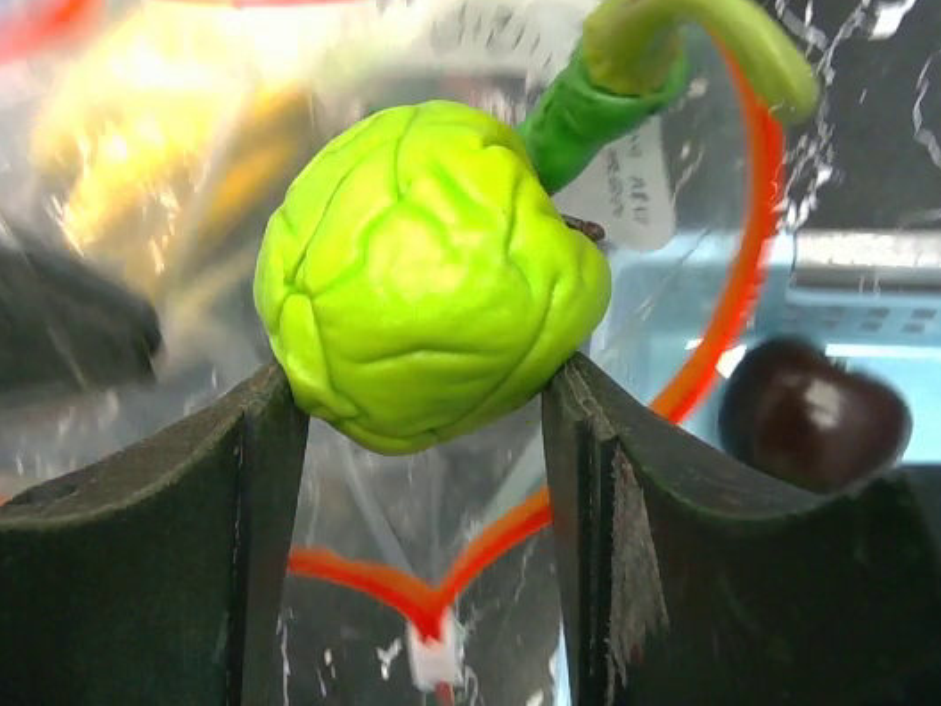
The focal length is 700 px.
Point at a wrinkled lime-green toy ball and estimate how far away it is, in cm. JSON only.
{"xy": [426, 295], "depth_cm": 11.1}
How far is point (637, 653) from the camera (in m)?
0.09
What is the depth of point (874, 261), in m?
0.22
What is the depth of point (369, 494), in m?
0.34
